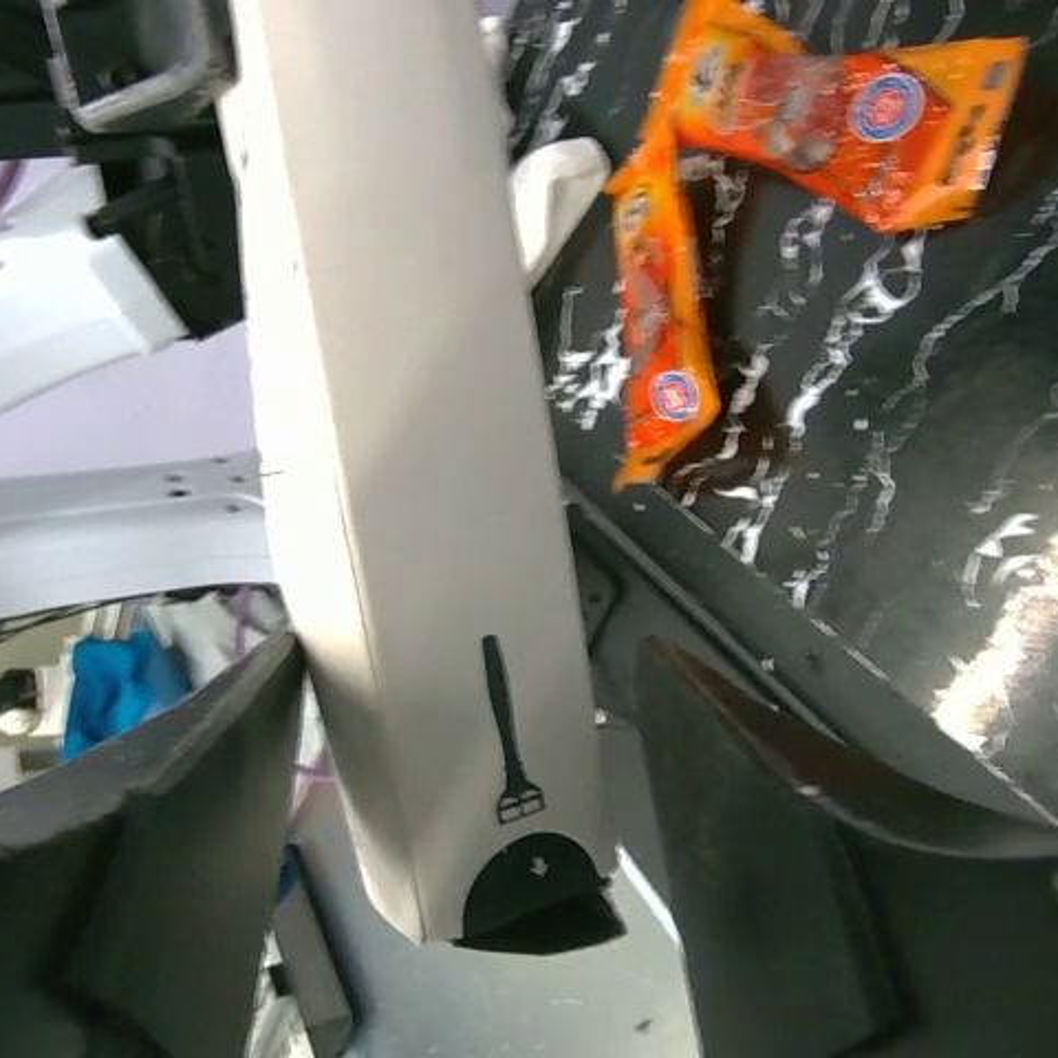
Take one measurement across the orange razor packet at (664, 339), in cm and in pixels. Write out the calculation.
Real size ≈ 17.3 cm
Endpoints: (659, 124), (667, 461)
Apparent size = sqrt((667 - 659)^2 + (461 - 124)^2) = 337 px
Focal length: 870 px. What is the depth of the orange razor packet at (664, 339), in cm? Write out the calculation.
Depth = focal length * real size / apparent size = 870 * 17.3 / 337 = 44.7 cm
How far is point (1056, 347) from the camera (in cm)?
30.9
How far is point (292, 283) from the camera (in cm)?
11.7
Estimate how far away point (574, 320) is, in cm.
52.4
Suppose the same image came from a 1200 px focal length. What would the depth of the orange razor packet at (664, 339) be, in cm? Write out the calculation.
Depth = focal length * real size / apparent size = 1200 * 17.3 / 337 = 61.6 cm
